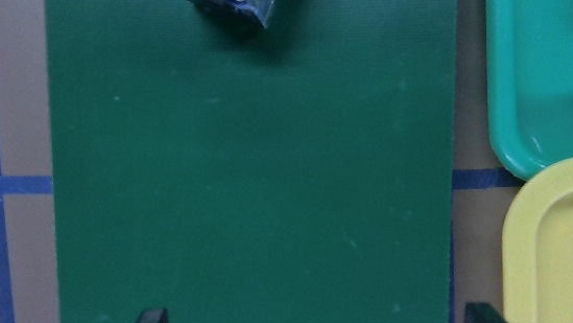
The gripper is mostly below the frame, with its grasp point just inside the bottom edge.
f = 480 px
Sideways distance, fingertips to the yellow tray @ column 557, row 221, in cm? 12.5cm right
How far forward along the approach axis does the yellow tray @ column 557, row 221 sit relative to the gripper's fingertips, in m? 0.077m
